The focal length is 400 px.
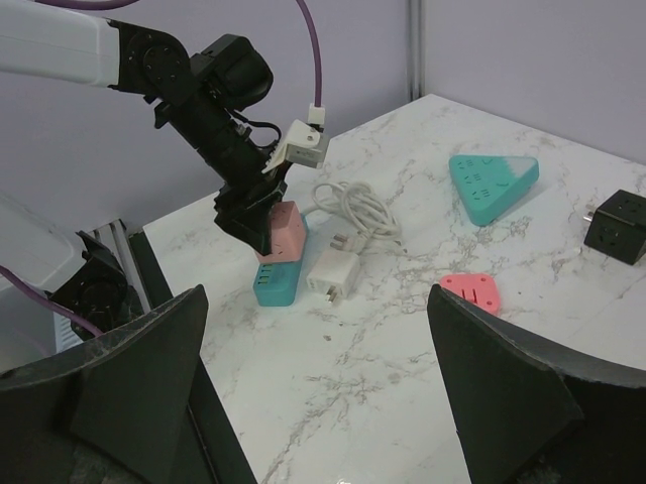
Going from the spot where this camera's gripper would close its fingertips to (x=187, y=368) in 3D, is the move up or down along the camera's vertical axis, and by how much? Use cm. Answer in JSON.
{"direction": "down", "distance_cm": 2.1}

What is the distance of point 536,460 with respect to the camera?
0.075m

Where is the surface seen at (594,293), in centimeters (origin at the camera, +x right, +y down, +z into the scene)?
(31.7, 5.9, 45.4)

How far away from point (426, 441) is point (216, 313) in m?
0.305

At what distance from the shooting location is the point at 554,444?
0.069 m

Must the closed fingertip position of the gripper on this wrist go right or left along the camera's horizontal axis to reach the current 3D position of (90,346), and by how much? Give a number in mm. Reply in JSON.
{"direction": "left", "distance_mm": 53}

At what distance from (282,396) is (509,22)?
71.8cm

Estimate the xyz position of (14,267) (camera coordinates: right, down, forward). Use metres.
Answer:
(-0.293, 0.024, 0.373)

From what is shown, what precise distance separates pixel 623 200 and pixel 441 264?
22.7 centimetres

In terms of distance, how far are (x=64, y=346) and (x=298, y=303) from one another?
1.064ft

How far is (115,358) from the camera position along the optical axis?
0.282ft

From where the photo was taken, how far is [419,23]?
2.790 ft

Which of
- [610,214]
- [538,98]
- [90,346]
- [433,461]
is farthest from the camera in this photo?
[538,98]

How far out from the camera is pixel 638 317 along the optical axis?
0.423 metres

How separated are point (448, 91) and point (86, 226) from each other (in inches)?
31.58

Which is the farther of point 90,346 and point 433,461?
point 433,461

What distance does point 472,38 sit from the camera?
76.7 cm

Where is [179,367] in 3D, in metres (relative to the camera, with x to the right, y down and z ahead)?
(-0.044, 0.039, 0.122)

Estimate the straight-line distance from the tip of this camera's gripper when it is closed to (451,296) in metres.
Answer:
0.049

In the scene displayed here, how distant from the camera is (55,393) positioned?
66 mm

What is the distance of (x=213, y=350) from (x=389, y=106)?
0.723 meters

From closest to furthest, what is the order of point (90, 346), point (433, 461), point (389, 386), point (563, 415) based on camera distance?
point (563, 415), point (90, 346), point (433, 461), point (389, 386)

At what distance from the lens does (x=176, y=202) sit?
79.6 centimetres

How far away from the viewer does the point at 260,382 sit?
443 millimetres

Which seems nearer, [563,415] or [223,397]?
[563,415]

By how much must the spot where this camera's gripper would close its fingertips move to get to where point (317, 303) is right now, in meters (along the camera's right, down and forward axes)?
(-0.003, 0.057, 0.366)

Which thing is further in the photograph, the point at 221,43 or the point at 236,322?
the point at 236,322
